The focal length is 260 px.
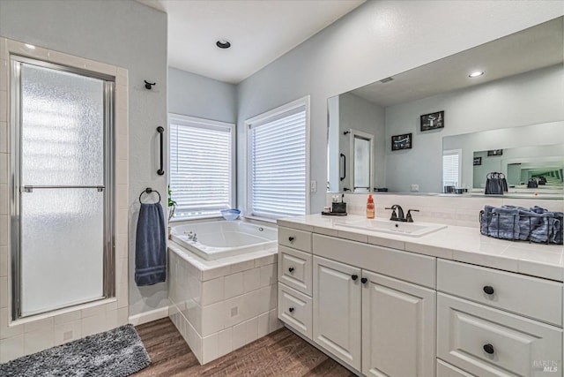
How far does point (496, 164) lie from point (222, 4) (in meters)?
2.39

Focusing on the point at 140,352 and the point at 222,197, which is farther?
the point at 222,197

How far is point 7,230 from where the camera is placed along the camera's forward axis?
5.72 ft

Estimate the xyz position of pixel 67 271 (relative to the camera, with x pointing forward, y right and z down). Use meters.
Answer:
(1.97, -1.65, 0.64)

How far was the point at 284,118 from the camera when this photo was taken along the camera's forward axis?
3.04 metres

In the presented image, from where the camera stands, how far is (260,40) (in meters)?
2.70

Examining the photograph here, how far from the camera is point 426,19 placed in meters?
1.76

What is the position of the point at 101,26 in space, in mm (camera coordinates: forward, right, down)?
(2068, -1454, -1301)

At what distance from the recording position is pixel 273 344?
75.4 inches

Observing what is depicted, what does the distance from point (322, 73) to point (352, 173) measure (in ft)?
3.39

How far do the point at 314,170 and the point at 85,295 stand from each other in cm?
223

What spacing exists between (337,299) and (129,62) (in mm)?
2492

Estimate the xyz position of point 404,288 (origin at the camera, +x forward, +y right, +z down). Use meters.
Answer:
(1.27, 0.61, 0.49)

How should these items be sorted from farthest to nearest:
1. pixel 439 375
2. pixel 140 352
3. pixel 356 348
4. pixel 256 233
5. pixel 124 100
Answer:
pixel 256 233 → pixel 124 100 → pixel 140 352 → pixel 356 348 → pixel 439 375

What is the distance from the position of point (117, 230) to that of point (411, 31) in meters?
2.75

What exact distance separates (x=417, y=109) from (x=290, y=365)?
2.00 metres

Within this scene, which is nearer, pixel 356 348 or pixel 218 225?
pixel 356 348

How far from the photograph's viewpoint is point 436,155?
1.78m

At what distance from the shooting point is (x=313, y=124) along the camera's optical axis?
8.49 feet

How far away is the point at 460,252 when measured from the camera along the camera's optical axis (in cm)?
108

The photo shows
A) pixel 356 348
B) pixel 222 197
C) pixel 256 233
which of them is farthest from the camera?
pixel 222 197

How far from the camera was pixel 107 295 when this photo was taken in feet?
6.95

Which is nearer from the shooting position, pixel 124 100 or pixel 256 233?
pixel 124 100
